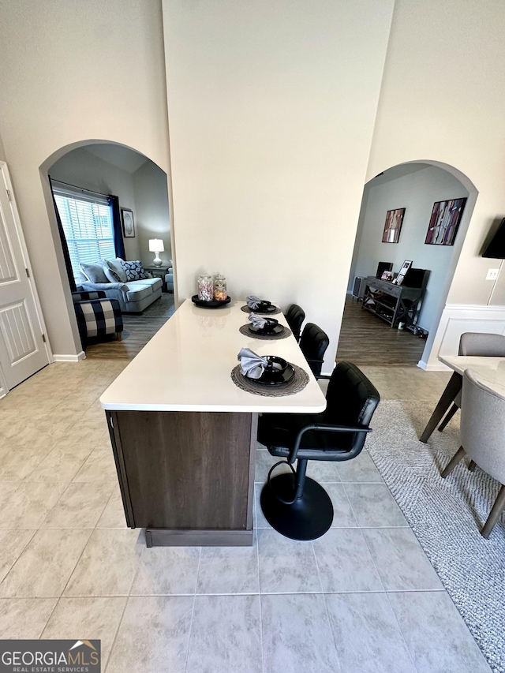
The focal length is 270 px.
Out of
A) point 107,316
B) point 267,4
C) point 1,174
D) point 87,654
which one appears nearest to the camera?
point 87,654

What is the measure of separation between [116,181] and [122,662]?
7448mm

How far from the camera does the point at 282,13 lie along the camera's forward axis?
79.7 inches

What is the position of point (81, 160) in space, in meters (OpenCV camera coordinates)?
(-3.05, -3.14, 4.79)

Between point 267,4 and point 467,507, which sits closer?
point 467,507

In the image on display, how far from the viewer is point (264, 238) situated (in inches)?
101

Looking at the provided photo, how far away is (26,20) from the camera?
2156 millimetres

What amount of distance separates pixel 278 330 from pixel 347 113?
197 cm

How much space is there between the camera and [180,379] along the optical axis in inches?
45.1

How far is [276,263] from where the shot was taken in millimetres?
2635

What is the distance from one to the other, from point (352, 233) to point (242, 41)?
5.64ft

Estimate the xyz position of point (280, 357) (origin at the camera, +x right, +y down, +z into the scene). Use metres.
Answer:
(0.15, 0.11, 1.42)

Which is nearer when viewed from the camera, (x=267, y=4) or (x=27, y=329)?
(x=267, y=4)

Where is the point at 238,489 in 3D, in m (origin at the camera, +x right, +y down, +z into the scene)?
(-0.06, 0.68, 1.19)

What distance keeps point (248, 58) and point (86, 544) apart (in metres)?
3.39

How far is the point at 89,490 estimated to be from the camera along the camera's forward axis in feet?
5.25

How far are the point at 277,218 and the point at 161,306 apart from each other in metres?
3.77

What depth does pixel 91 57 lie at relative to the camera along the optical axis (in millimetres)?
2240

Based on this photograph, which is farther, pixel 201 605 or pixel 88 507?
pixel 88 507

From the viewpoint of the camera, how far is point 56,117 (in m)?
2.39

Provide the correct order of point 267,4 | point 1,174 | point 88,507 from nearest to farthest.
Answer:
1. point 88,507
2. point 267,4
3. point 1,174

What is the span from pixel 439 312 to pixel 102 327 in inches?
165

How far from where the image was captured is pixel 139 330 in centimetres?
425
